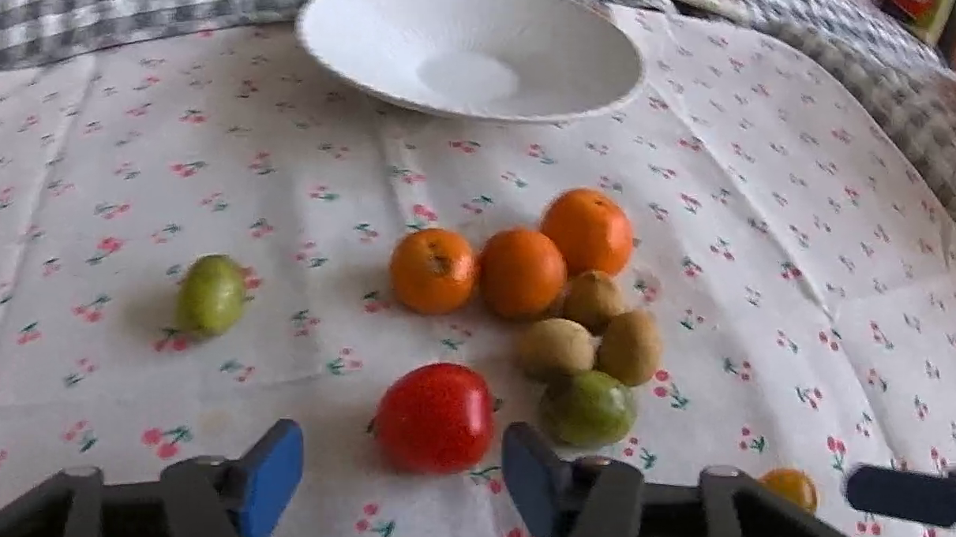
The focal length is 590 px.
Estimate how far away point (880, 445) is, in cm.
20.0
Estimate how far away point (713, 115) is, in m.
0.37
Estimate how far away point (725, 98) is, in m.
0.38
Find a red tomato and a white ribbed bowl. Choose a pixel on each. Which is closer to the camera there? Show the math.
Red tomato: at (433, 425), depth ~ 18.1 cm
White ribbed bowl: at (454, 44), depth ~ 38.0 cm
Compare the depths: 18.1 < 38.0
Closer to the camera: red tomato
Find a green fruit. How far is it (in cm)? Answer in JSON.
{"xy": [208, 303], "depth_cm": 21.3}
